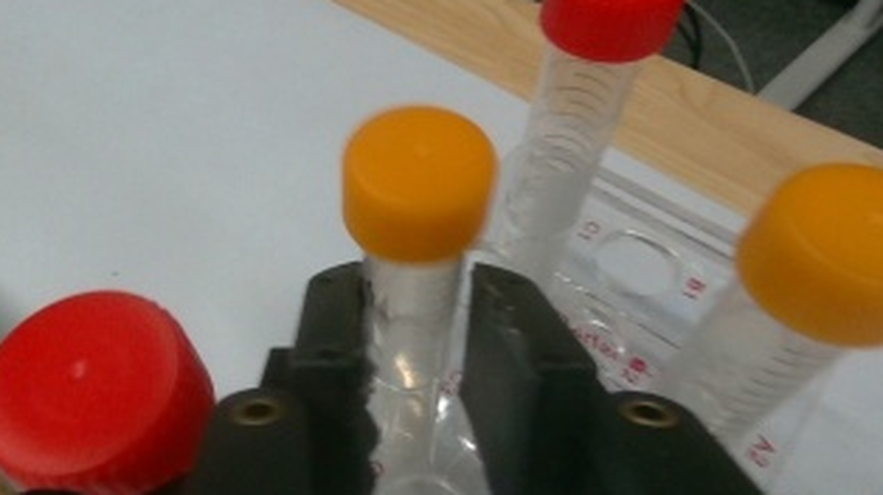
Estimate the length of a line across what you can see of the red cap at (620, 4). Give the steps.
Physical size ≈ 2.0 cm
Edges: (544, 4), (681, 4)
Size in the image = 681 - 544 = 137 px
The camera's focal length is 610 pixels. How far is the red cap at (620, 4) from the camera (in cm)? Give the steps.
Depth = focal length × physical size / size in the image = 610 × 2.0 / 137 = 8.9 cm
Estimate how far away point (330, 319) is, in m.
0.08
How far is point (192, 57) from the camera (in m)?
0.30
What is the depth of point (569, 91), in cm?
10.6
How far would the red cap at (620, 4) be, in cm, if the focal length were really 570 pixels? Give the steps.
Depth = focal length × physical size / size in the image = 570 × 2.0 / 137 = 8.3 cm
